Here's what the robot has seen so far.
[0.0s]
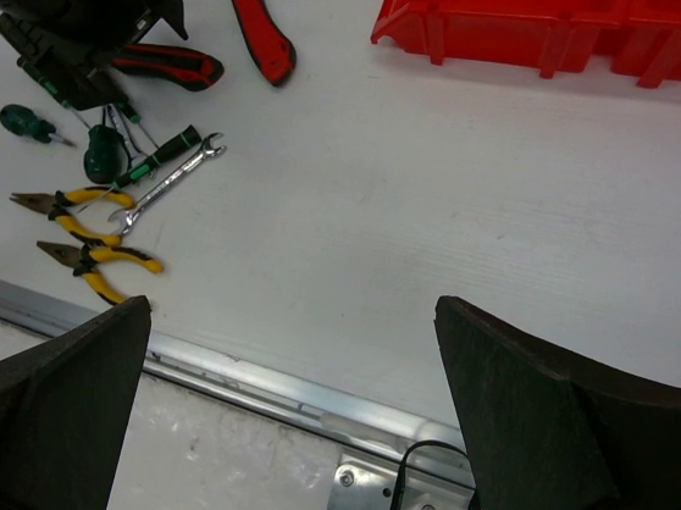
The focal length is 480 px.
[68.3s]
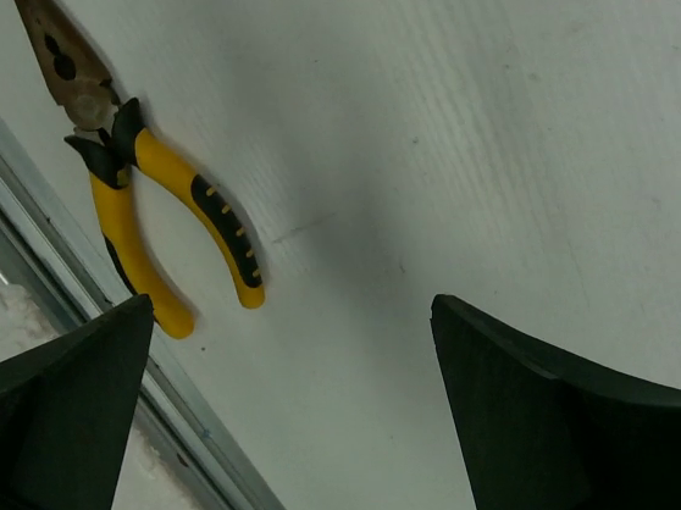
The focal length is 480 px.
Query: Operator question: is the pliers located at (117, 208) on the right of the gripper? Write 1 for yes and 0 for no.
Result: 0
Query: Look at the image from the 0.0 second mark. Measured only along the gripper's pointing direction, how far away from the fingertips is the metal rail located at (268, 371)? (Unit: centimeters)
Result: 10.1 centimeters
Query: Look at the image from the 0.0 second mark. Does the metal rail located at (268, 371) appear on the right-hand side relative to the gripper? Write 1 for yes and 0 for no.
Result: 0
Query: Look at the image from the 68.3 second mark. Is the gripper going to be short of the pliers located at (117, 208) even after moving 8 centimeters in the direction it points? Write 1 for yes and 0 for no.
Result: 0
